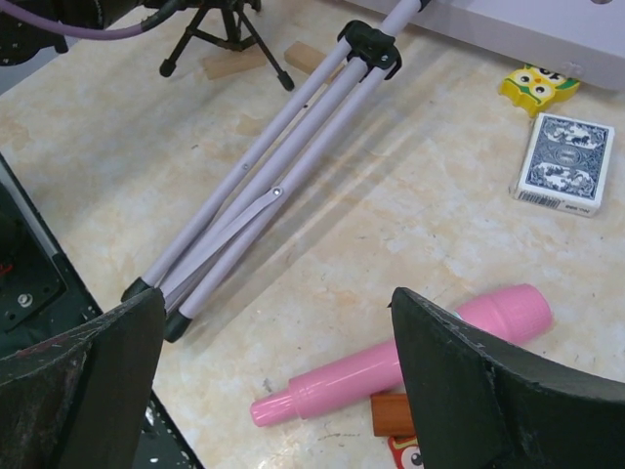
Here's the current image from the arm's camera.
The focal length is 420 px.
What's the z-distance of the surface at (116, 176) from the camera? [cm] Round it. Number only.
47

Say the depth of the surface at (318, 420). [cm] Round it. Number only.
33

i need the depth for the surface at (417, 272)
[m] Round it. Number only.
0.38

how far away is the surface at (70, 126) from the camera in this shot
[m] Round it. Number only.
0.52

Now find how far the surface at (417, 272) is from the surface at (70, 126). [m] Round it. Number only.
0.45

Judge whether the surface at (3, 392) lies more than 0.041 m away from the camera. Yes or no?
yes

